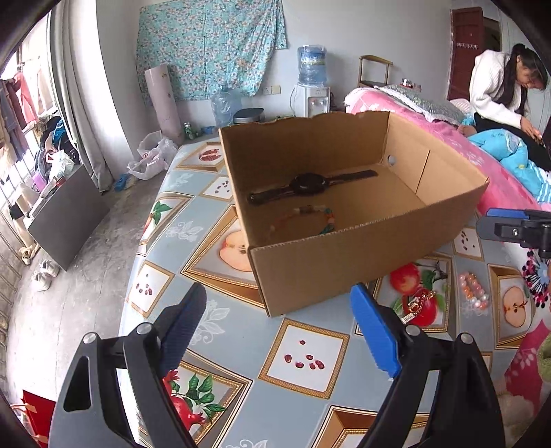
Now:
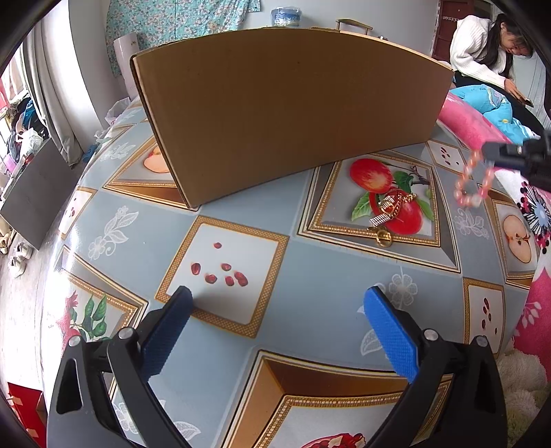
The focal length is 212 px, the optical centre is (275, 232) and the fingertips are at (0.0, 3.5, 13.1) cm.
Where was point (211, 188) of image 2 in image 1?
[293, 305]
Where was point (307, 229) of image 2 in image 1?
[361, 329]
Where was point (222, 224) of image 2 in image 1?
[303, 326]
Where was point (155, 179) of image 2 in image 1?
[237, 276]
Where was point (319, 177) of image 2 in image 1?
[369, 287]
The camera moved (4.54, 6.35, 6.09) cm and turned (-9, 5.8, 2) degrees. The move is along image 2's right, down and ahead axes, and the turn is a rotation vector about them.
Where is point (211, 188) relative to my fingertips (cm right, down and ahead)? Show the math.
Same point in image 1: (293, 305)
Lens distortion: small
Without the rotation = (293, 305) rotated by (9, -5.8, -2) degrees = (273, 269)
Parallax in y = 269 - 188 = 81 px
Pixels from centre = 269 - 232 = 37 px
Depth = (focal length × move down - pixels from centre × move ahead) / parallax = (212 × 6.35 - 37 × 6.09) / 81 = (1346.2 - 225.33) / 81 = 1120.87 / 81 = 13.8 cm
Right of the camera ≈ -4.4 cm
Down from the camera ≈ -3.0 cm
From the fingertips = (right, down, depth) - fingertips = (-4.4, -3.0, 13.8) - (0.0, 3.5, 13.1) = (-4.4, -6.5, 0.7) cm
Between the fingers? no
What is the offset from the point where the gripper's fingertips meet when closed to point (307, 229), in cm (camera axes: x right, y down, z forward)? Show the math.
Same point in image 1: (361, 329)
Lens distortion: too large to triangulate
Depth by eye ≈ 13.6 cm
Right of the camera = (x - centre x) × depth / focal length = (307 - 275) × 13.6 / 212 = 2.1 cm
Down from the camera = (y - centre y) × depth / focal length = (229 - 232) × 13.6 / 212 = -0.2 cm
From the fingertips = (right, down, depth) - fingertips = (2.1, -0.2, 13.6) - (0.0, 3.5, 13.1) = (2.1, -3.7, 0.5) cm
Between the fingers? no
